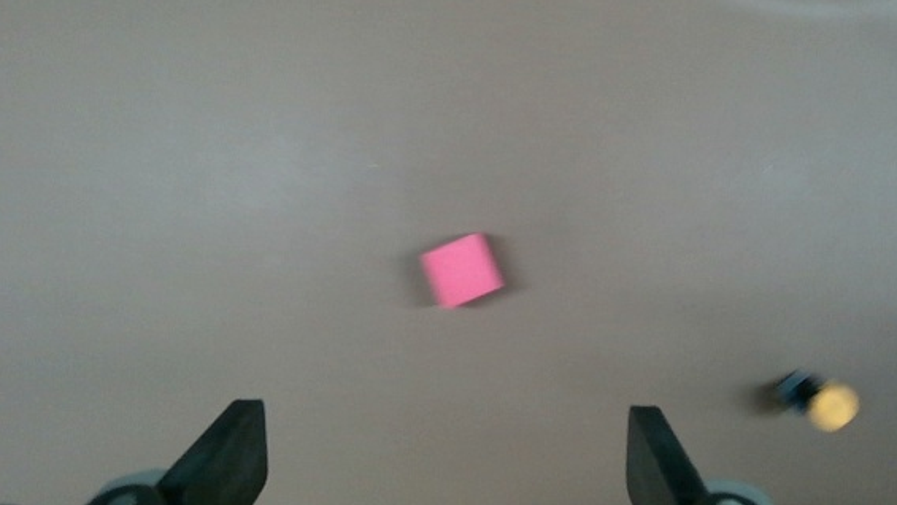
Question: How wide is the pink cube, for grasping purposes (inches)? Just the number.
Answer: 2.6

